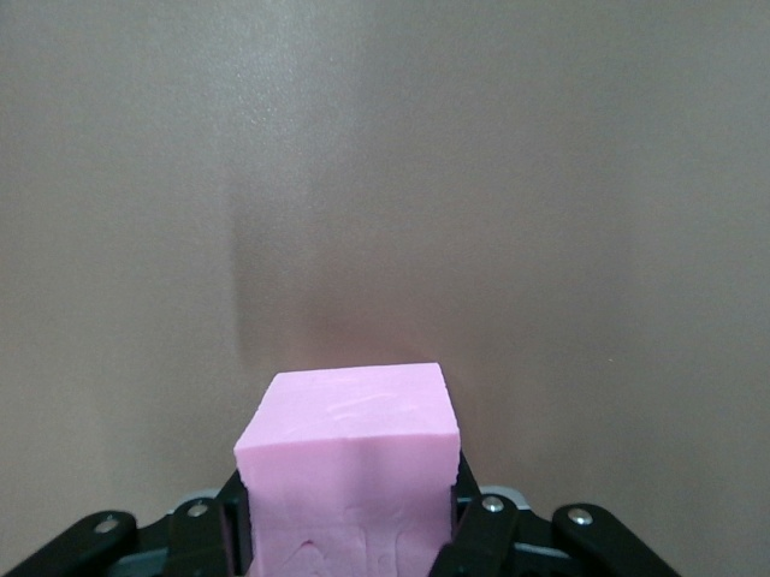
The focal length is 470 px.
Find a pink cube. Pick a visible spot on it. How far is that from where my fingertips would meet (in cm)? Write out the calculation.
Where the fingertips would meet: pixel (357, 459), depth ≈ 16.4 cm
Pink cube: pixel (349, 451), depth ≈ 11.9 cm
Ahead = object depth − fingertip depth = 11.9 − 16.4 = -4.5 cm
Right of the fingertips ≈ 0.1 cm
Down from the fingertips ≈ -1.8 cm
Distance = √(ahead² + right² + down²) = √((-4.5)² + 0.1² + (-1.8)²) = 4.8 cm
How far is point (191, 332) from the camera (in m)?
0.176
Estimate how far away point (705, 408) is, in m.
0.185
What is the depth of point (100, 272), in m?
0.173
